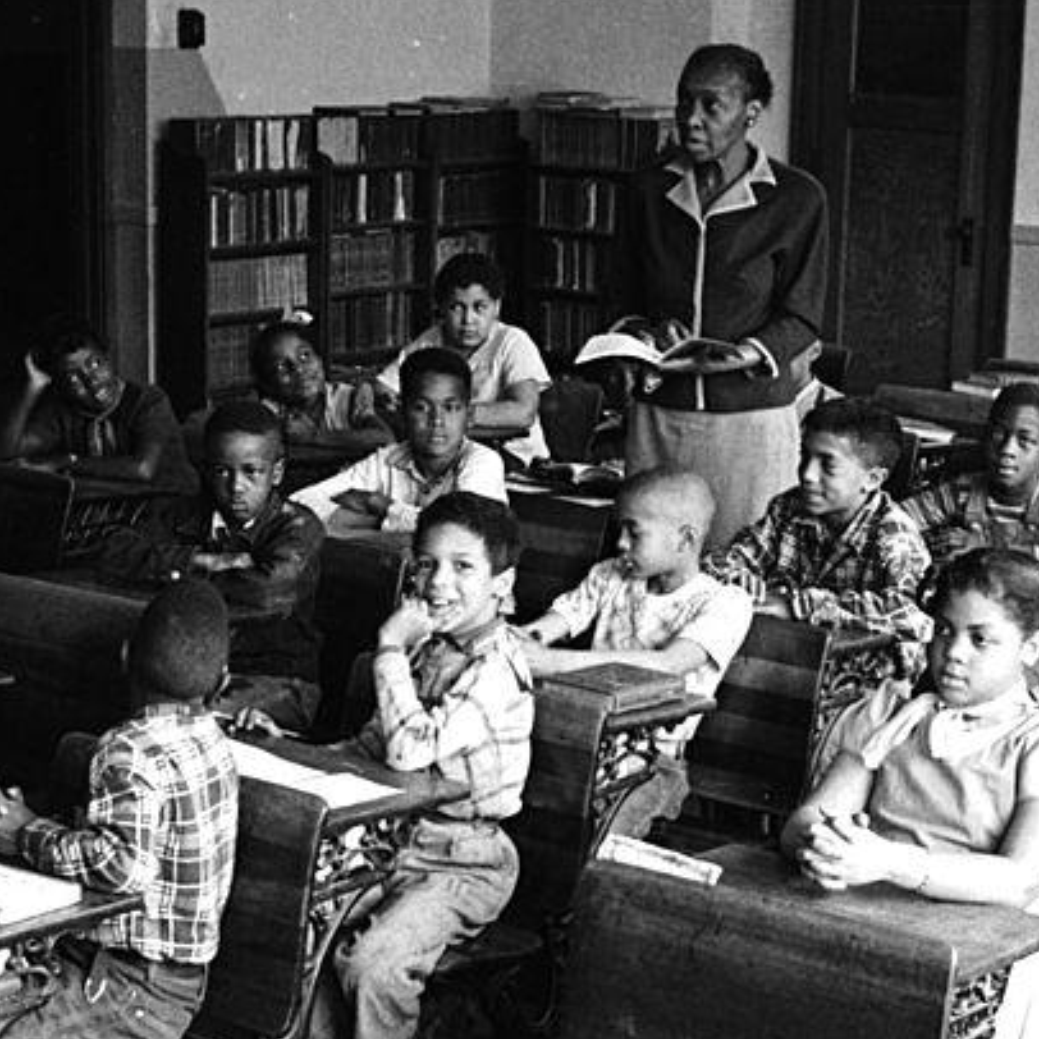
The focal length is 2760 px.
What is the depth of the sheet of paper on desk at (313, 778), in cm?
416.8
